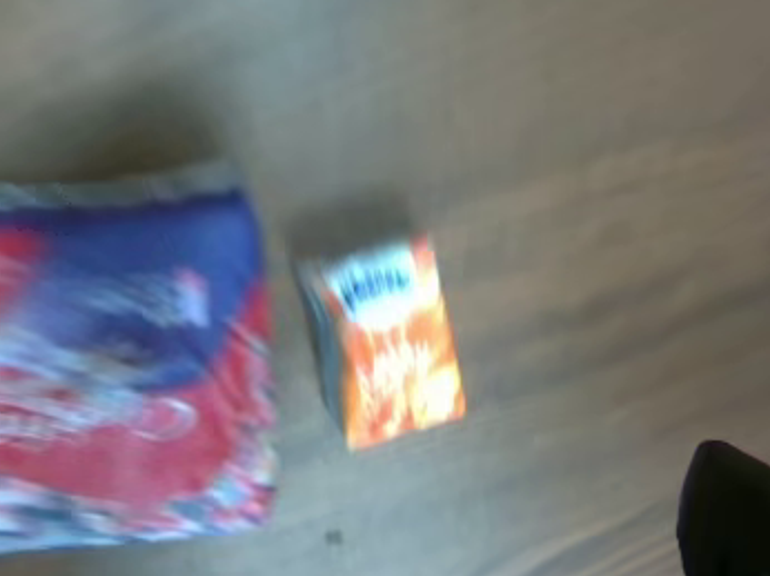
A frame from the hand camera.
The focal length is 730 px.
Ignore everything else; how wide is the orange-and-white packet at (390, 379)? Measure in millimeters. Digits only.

51

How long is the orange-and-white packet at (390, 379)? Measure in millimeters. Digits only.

74

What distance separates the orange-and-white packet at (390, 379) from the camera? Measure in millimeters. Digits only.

274

